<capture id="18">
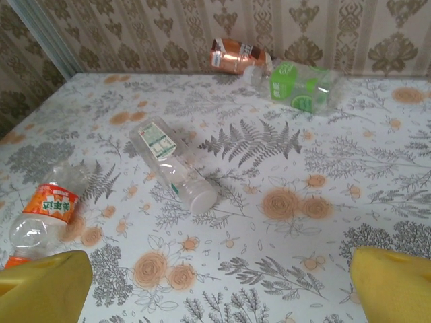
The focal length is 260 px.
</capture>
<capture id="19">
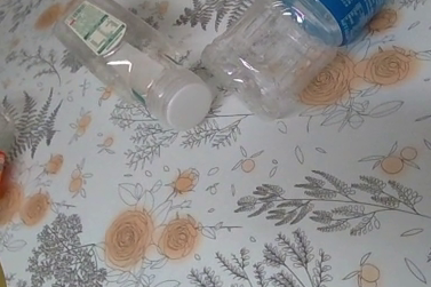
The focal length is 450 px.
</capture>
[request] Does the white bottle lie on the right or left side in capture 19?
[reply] left
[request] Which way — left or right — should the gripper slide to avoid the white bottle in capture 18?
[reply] left
